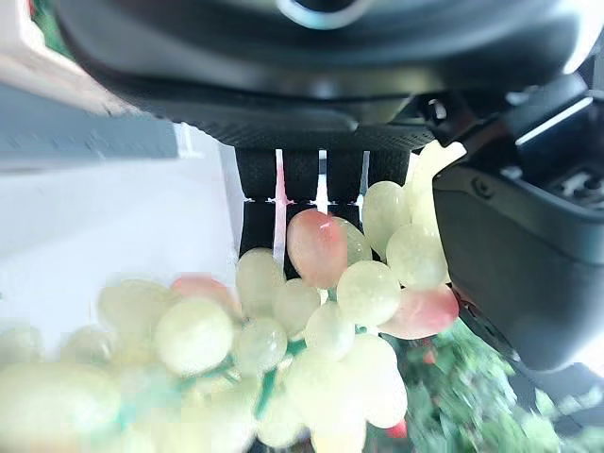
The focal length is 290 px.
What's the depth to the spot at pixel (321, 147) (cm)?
Approximately 10.0 cm.
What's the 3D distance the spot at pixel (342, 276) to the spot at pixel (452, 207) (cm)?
Somewhere around 3.9 cm.
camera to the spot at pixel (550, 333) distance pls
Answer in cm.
I'd estimate 6.4 cm.
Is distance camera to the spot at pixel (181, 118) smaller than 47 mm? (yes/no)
no
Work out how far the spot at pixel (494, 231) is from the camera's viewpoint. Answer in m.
That's 0.061 m.
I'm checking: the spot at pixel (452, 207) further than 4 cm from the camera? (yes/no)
yes
